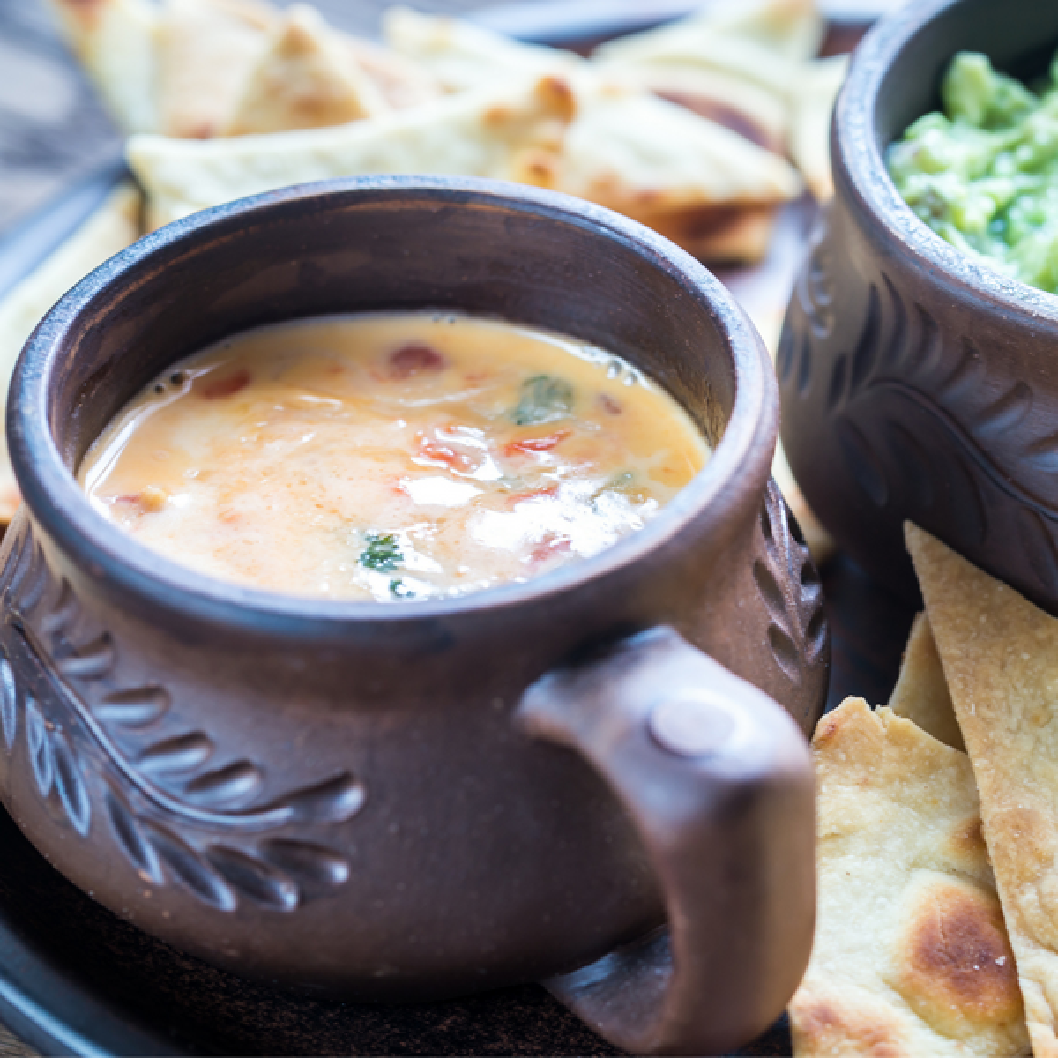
range to the mug handle: 20.9cm
longest extent of the bowl rim near 341,616: 9.3cm
